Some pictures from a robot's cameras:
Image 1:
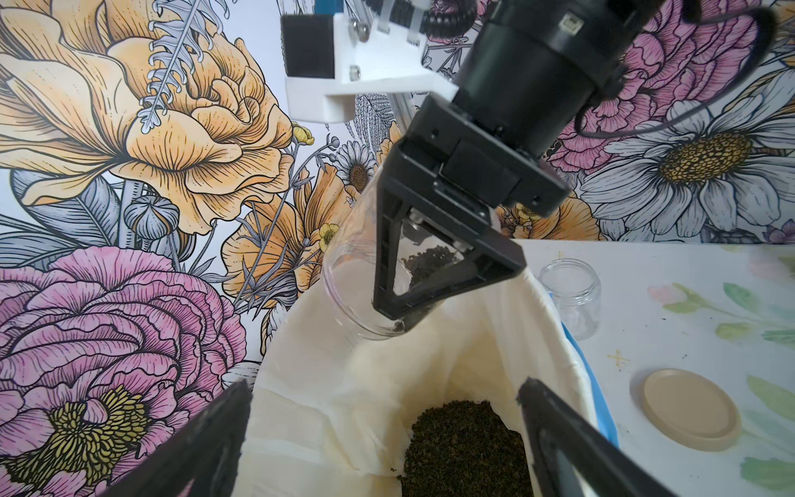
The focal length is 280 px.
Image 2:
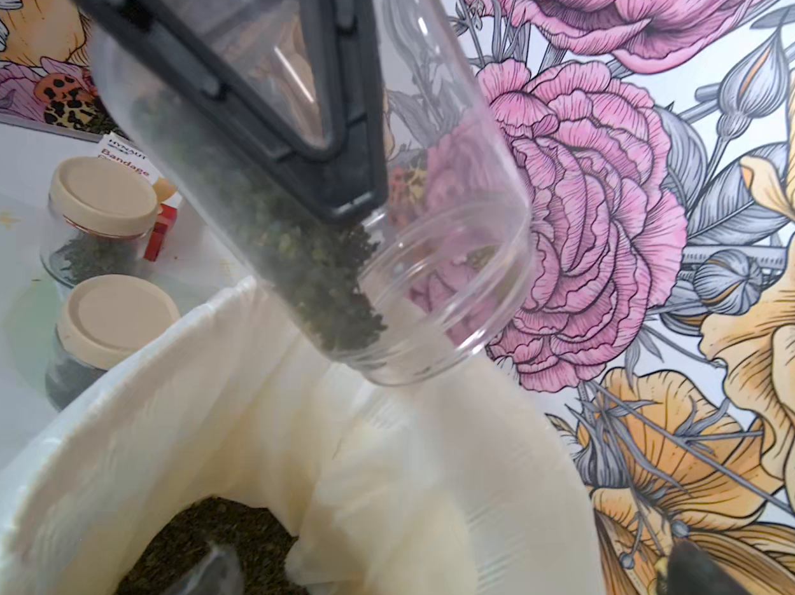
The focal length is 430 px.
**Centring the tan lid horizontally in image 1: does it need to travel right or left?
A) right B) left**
B)

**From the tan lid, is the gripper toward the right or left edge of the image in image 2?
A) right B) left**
A)

